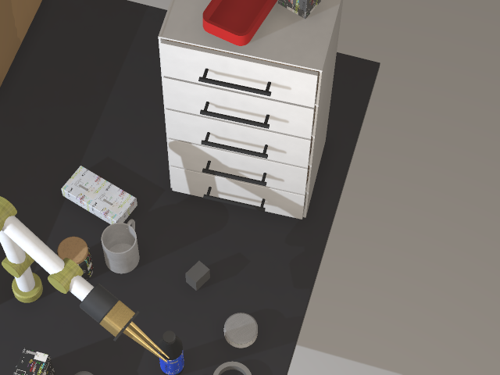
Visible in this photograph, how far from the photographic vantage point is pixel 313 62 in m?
2.718

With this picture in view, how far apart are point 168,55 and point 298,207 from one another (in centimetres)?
64.8

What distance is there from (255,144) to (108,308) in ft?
1.765

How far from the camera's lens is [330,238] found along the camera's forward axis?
168.30 inches

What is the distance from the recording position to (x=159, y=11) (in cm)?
362.9

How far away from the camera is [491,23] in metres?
4.753

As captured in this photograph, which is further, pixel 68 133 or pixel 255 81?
pixel 68 133

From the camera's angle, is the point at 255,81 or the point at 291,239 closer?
the point at 255,81

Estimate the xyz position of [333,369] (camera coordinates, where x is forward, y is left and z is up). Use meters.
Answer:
(4.035, -0.275, -0.594)

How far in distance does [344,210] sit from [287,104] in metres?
1.544

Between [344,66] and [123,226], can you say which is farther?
[344,66]

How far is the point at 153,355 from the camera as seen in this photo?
121.62 inches

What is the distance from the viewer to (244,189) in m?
3.218

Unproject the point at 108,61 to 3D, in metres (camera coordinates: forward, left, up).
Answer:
(3.537, 0.404, 0.362)

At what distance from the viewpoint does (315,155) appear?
3.105 m

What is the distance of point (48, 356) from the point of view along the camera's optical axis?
295.2 cm

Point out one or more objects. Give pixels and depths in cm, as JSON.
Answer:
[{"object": "mug", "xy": [120, 247], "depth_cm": 323.4}, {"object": "block", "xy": [198, 275], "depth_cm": 314.6}]

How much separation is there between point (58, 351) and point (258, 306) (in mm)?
517
